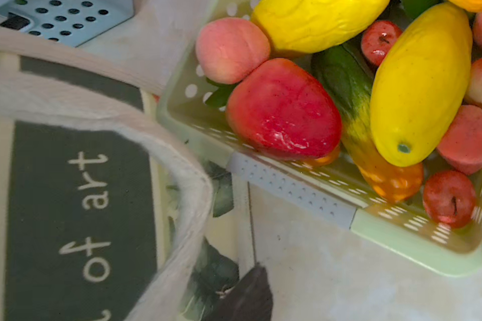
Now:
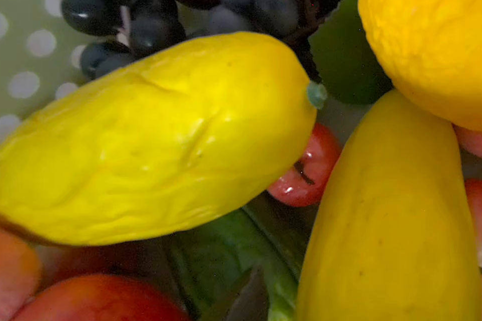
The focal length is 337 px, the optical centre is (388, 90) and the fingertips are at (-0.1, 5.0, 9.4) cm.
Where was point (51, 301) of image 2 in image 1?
[275, 59]
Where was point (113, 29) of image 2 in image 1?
out of view
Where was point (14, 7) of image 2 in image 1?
out of view
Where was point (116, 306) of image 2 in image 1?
[298, 68]
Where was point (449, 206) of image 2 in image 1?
[456, 42]
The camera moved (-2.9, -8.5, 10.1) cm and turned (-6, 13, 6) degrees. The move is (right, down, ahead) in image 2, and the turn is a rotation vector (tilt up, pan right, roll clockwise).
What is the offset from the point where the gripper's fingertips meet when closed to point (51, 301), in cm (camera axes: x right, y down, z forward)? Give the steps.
Match in image 1: (275, 59)
Lens distortion: small
With the camera's turn undone = (275, 59) rotated by (6, -13, -6) degrees = (174, 35)
Shift in y = 35 - 301 = -266 px
Pixels from centre = 35 - 90 = -55 px
Depth = (focal length * move down - pixels from centre * move ahead) / shift = (337 * (-8.5) - (-55) * 10.1) / (-266) = (-2864.5 - (-555.5)) / (-266) = -2309 / (-266) = 8.7 cm
Right of the camera ~ -8.8 cm
Down from the camera ~ 5.1 cm
Offset = (right, down, depth) - fingertips = (-8.8, 5.1, 8.7) - (-0.1, 5.0, 9.4) = (-8.7, 0.1, -0.7) cm
If I closed now, would that point be between the fingertips? no
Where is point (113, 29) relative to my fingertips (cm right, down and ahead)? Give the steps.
Match in image 1: out of view, so can't triangulate
Depth ~ 13.1 cm
Right of the camera ~ -10.7 cm
Down from the camera ~ -2.2 cm
Offset = (right, down, depth) - fingertips = (-10.7, -2.2, 13.1) - (-0.1, 5.0, 9.4) = (-10.6, -7.2, 3.7) cm
If I closed now, would that point be between the fingertips? no
